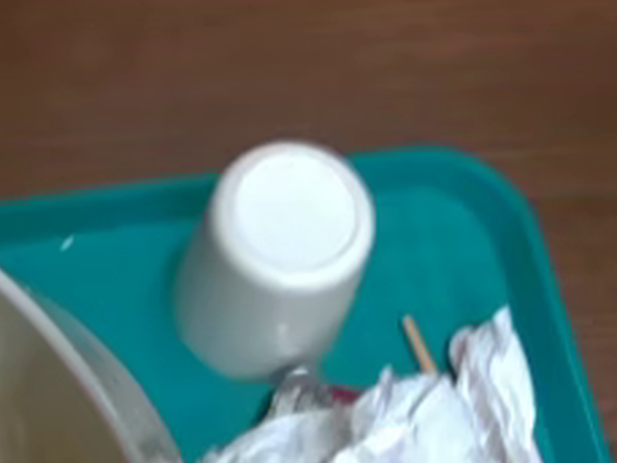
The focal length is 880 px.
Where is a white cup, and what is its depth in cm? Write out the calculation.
Position in the image: (271, 269)
Opposite edges: (198, 231), (354, 293)
Apparent size = sqrt((354 - 198)**2 + (293 - 231)**2) = 168 px
Physical size ~ 5.8 cm
Depth = focal length * physical size / apparent size = 880 * 5.8 / 168 = 30.4 cm
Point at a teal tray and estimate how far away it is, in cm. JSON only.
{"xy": [90, 245], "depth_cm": 38.1}
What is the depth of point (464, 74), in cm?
42.5
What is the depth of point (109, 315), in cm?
37.4
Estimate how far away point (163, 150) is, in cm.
40.0
